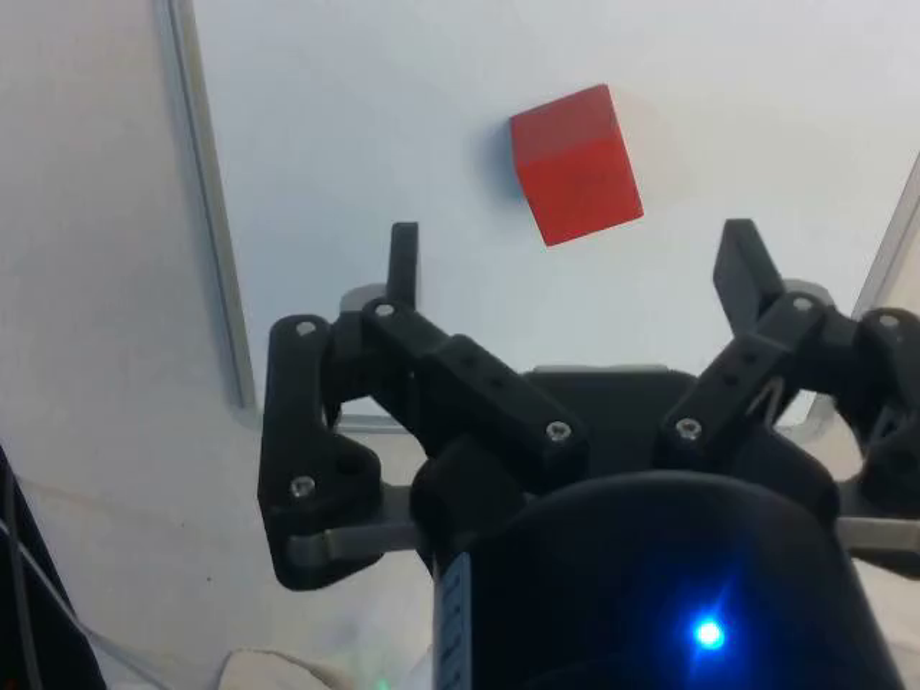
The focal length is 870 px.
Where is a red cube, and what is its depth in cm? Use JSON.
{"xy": [575, 164], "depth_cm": 39.0}
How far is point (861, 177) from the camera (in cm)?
46.3
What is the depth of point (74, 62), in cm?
42.2
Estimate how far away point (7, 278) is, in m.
0.51
